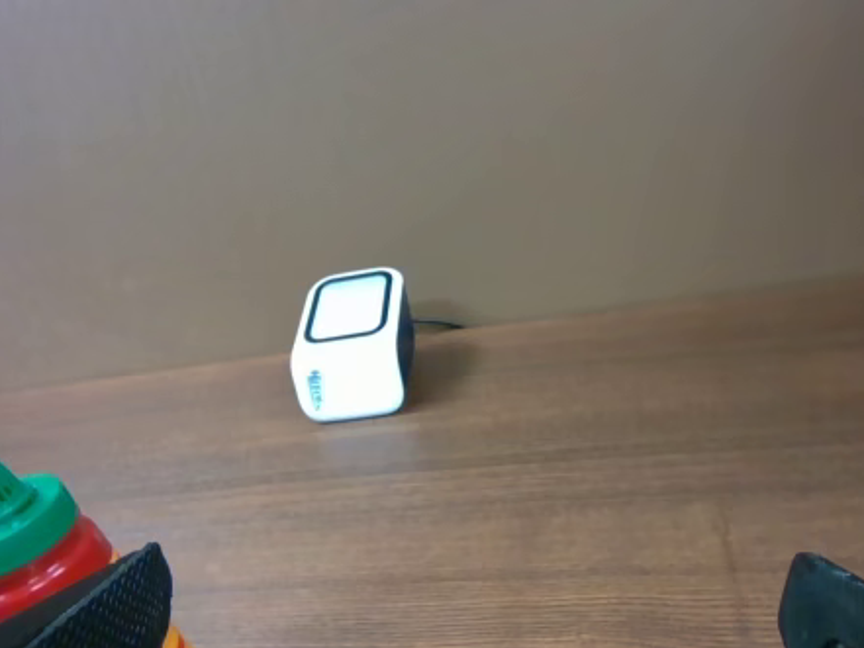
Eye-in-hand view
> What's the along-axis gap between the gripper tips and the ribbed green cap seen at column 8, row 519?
7.7 centimeters
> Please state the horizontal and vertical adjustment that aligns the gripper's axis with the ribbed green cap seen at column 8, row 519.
14.0 centimeters to the left, then 5.3 centimeters down
